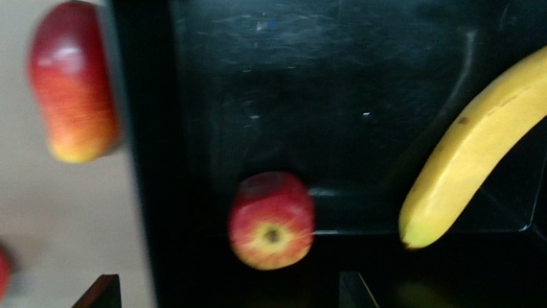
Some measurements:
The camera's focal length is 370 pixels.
Estimate depth: the apple. (Unit: centimetres)
Approx. 26.4 cm.

How about the apple, does it exceed 4 cm across? (Y/N)
Y.

Find the real distance, not the image one, between the banana at [483, 155] and the apple at [273, 220]. (Unit: centimetres)
Approx. 16.0 cm.

